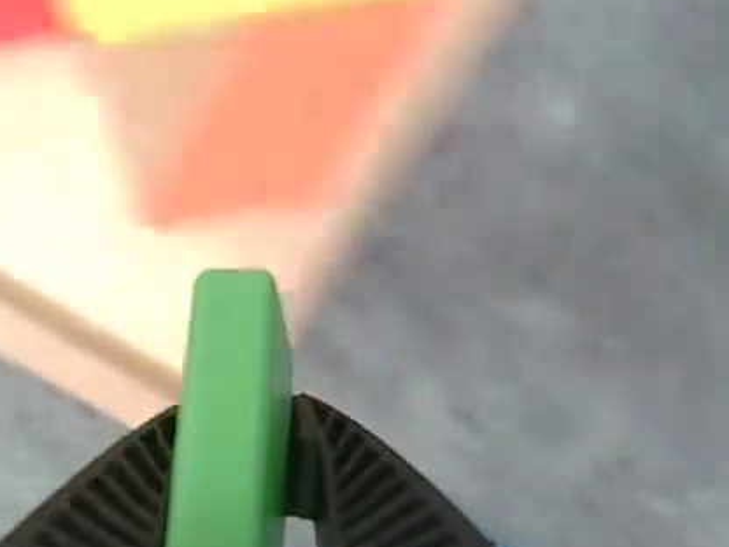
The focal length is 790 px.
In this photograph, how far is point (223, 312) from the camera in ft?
0.32

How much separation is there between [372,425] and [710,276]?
0.277ft

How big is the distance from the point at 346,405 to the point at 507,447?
4.1 centimetres

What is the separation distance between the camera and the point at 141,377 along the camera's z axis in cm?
16.5

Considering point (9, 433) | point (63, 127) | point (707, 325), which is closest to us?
point (63, 127)

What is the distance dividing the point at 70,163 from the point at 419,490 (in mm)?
94

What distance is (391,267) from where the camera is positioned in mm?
175

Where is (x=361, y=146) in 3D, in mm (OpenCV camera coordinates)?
(-1, -25, 158)

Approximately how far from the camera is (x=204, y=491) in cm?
9.1

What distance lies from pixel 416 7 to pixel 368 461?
89 mm

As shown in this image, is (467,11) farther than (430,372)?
No

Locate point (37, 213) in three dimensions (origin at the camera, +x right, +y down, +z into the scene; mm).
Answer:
(-66, -12, 155)

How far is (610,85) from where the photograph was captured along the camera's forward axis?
173 mm

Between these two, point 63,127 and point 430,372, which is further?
point 430,372

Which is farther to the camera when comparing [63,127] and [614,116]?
[614,116]

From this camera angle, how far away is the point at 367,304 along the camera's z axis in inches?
6.93

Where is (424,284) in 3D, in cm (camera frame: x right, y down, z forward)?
(1.3, 0.3, 17.7)

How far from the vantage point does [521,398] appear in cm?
18.7

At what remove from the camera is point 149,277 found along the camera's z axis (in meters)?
0.16

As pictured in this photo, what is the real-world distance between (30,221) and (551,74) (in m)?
0.11

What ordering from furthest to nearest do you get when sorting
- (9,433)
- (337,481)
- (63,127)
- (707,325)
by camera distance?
(707,325) → (9,433) → (63,127) → (337,481)

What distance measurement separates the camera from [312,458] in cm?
11.4

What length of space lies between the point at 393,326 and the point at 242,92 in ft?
0.20
